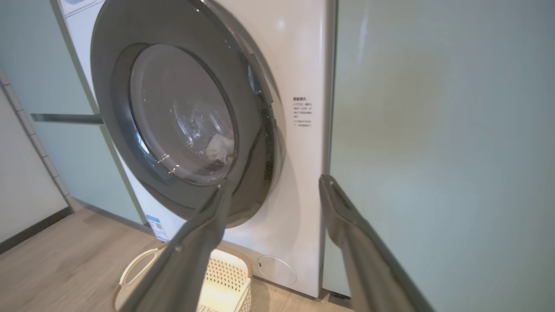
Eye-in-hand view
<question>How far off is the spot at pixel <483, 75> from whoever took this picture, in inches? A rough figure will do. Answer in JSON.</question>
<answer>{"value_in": 9}</answer>
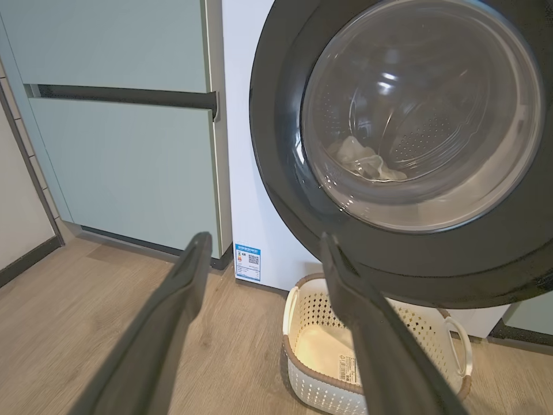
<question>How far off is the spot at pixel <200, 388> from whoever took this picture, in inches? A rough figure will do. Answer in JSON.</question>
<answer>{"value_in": 22}</answer>
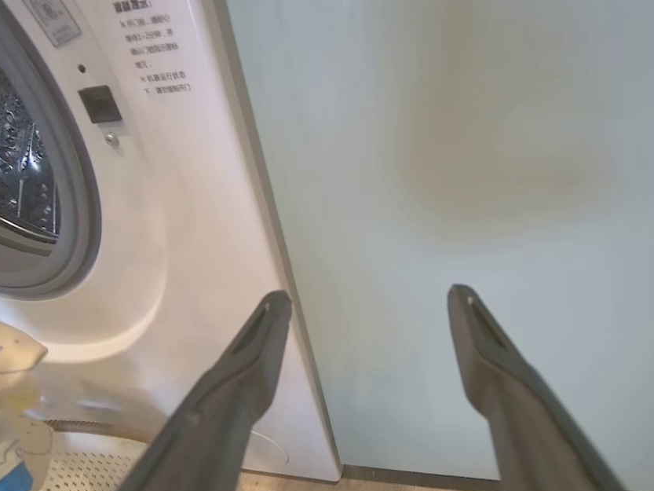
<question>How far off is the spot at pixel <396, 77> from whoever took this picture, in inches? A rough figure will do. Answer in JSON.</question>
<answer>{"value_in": 8}</answer>
